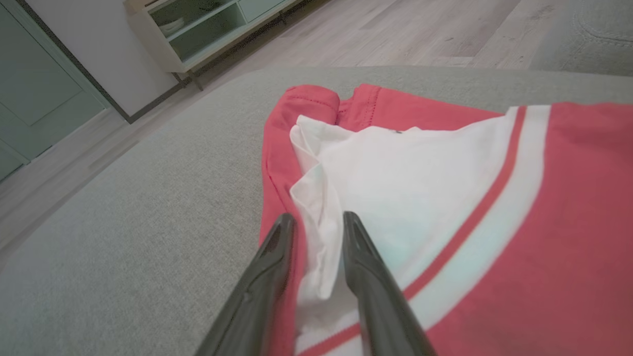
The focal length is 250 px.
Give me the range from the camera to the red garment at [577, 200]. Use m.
roughly 0.085 m
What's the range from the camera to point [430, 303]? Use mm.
roughly 78 mm
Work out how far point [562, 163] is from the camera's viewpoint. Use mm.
roughly 95 mm
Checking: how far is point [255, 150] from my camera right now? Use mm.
roughly 210 mm
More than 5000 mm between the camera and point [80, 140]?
nope
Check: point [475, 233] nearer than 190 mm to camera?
yep
